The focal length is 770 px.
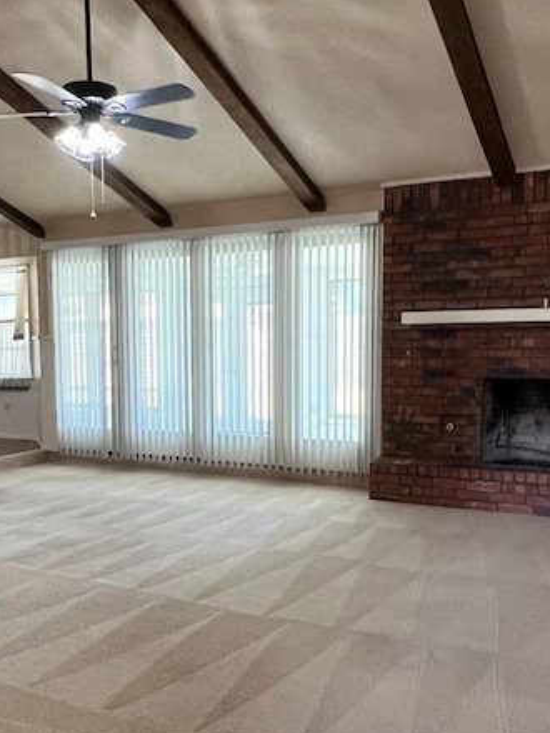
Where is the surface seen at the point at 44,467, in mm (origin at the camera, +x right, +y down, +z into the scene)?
(-2577, 1130, 8267)

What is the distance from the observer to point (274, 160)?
6.33 meters

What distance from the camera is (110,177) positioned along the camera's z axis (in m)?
7.13

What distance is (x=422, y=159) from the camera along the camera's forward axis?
633 centimetres

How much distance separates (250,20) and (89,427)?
15.9 feet

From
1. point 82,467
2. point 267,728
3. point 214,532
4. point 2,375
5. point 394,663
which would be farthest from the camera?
point 2,375

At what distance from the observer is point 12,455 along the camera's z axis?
8.25m

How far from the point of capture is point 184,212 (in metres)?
7.75

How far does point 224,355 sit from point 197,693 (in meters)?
4.88

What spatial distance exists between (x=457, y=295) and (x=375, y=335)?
2.65ft

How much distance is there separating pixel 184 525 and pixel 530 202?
365 cm

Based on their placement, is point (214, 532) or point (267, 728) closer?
point (267, 728)

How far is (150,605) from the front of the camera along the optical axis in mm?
3872

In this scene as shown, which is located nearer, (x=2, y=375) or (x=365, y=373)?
(x=365, y=373)

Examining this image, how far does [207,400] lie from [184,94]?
4.05 metres

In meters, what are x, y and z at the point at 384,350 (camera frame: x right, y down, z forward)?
(0.92, -0.12, 6.72)

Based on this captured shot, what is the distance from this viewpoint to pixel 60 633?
348cm

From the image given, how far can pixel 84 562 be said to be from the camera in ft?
15.2

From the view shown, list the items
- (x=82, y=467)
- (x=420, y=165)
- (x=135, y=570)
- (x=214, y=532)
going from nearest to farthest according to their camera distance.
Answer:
(x=135, y=570)
(x=214, y=532)
(x=420, y=165)
(x=82, y=467)

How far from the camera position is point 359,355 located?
699cm

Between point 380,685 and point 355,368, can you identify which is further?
point 355,368

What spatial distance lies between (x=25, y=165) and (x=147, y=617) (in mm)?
4982

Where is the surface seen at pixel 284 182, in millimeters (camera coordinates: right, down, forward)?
(58, -1589, 6881)
